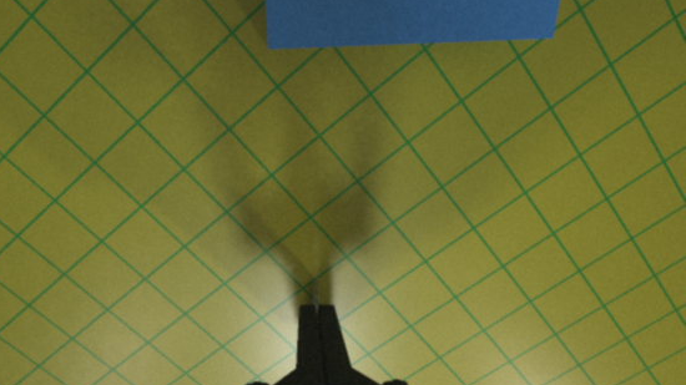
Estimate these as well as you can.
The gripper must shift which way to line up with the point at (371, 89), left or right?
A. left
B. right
B
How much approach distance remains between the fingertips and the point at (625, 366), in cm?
0.7 cm
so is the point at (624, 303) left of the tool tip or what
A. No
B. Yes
A
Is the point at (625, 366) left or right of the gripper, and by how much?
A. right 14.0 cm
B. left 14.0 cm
A
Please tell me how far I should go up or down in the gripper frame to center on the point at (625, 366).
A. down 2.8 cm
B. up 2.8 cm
A
